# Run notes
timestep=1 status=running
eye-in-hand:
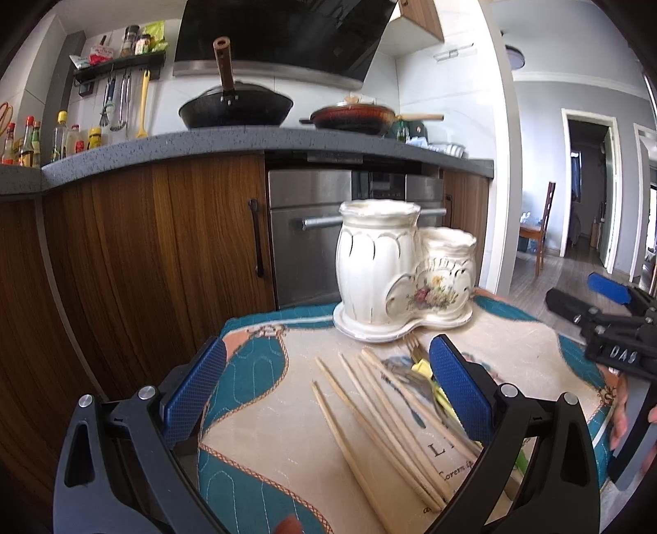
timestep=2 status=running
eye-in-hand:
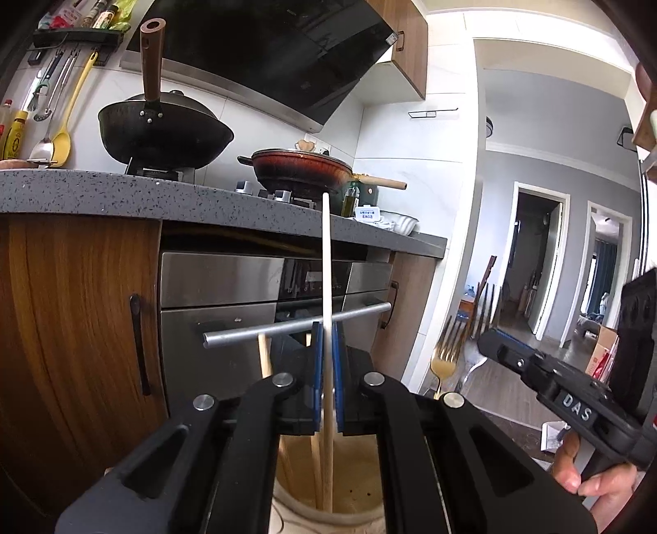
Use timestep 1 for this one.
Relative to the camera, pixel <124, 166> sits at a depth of 11.4 inches.
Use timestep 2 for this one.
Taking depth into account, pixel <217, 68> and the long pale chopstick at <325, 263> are 34.3 inches apart.
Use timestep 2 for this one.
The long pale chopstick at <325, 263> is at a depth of 6.0 inches.
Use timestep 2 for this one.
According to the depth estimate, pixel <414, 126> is 41.8 inches from the camera.
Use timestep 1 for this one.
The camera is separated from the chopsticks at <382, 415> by 7.2 inches.
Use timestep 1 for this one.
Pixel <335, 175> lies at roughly 20.9 inches from the camera.
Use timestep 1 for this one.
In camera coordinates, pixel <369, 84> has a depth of 43.7 inches.
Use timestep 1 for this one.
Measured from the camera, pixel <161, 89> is 25.1 inches away.
